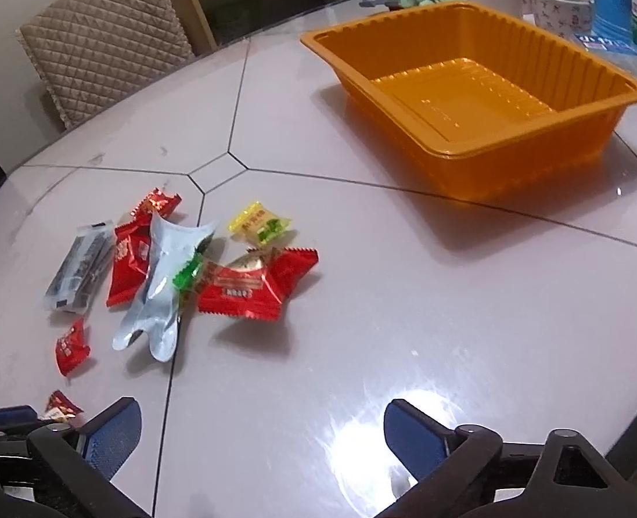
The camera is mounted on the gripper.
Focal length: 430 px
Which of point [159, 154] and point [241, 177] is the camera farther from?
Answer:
Depth comparison of point [159, 154] and point [241, 177]: the farther is point [159, 154].
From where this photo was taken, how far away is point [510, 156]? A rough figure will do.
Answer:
Point [510, 156] has a depth from the camera of 257 mm.
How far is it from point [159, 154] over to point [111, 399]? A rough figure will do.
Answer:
distance from point [159, 154] to point [111, 399] is roughly 292 mm
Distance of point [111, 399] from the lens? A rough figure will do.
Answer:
The distance between the lens and point [111, 399] is 242 mm.
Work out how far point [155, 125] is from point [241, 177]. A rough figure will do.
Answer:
Measured in 3D, the distance from point [155, 125] to point [241, 177] is 214 mm.
